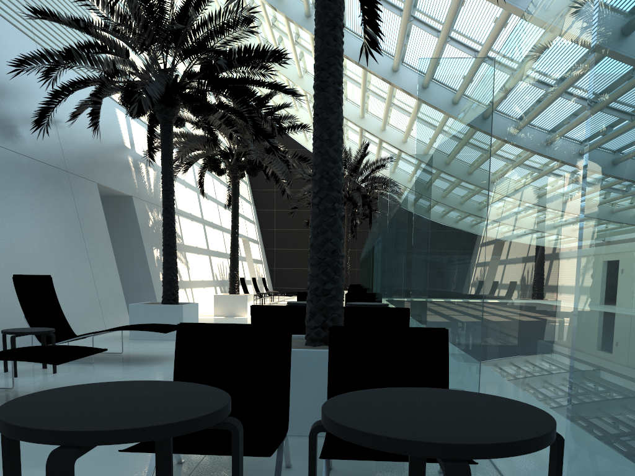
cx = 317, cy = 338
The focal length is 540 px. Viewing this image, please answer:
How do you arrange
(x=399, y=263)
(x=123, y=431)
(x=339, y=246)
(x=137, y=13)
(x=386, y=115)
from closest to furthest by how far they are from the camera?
(x=123, y=431)
(x=339, y=246)
(x=399, y=263)
(x=137, y=13)
(x=386, y=115)

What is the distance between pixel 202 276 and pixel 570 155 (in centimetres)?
1759

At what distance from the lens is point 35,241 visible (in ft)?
30.2

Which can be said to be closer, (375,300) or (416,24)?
(375,300)

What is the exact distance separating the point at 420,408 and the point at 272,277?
110 ft

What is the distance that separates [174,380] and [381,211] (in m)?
6.81

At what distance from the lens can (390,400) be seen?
5.74ft

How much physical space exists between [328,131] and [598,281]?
3591mm

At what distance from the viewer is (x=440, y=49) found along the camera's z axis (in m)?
12.6

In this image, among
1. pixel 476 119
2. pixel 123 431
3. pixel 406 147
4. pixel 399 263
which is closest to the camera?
pixel 123 431

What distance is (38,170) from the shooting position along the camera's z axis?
9735mm

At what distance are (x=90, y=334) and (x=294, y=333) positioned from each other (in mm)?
3055

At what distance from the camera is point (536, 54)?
2777mm

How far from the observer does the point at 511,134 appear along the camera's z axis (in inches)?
126

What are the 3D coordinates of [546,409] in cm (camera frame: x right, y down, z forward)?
(107, 33, 254)

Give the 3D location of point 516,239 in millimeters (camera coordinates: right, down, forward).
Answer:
(1124, -560, 3057)

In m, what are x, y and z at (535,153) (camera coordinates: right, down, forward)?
(1.11, -0.95, 2.76)

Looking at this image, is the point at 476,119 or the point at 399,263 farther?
the point at 399,263

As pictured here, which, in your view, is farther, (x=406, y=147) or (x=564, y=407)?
(x=406, y=147)

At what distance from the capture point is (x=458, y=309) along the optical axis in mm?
3808

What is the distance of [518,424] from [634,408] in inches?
19.2

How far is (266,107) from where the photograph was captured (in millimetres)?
10764

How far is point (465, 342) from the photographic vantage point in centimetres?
383
